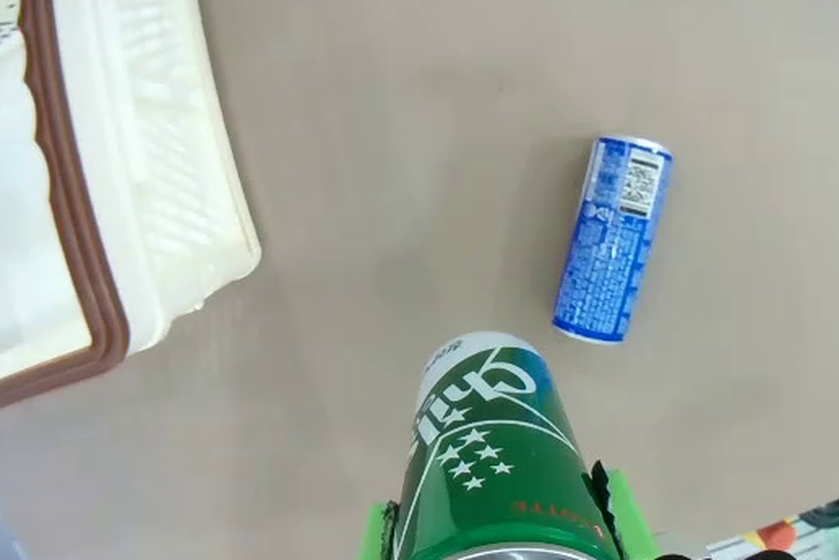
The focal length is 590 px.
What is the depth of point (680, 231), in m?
0.40
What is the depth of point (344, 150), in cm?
37.6
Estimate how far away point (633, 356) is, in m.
0.43
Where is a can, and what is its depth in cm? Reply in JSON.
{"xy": [628, 168], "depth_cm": 33.9}
